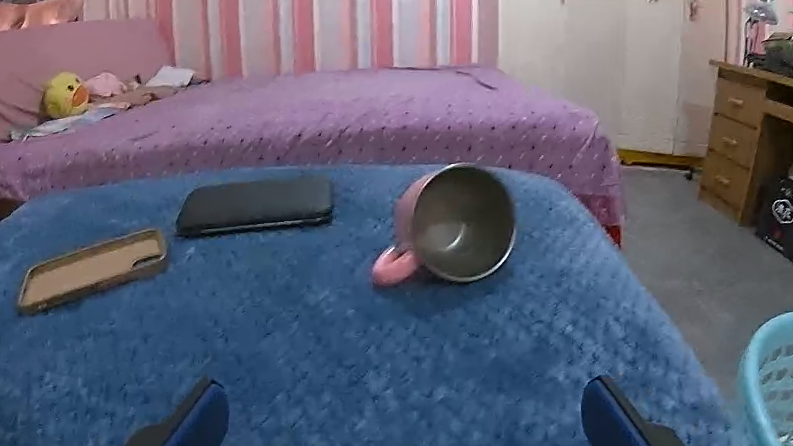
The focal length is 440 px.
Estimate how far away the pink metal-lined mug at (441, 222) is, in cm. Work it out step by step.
Real span ≈ 7.3 cm
Endpoints: (439, 170), (445, 280)
Span in pixels = √((445 - 439)² + (280 - 170)²) = 110 px
Distance from the camera = focal length · real span / span in pixels = 440 · 7.3 / 110 = 29.2 cm
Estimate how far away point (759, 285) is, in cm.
117.9
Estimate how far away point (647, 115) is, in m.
2.253
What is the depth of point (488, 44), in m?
2.370
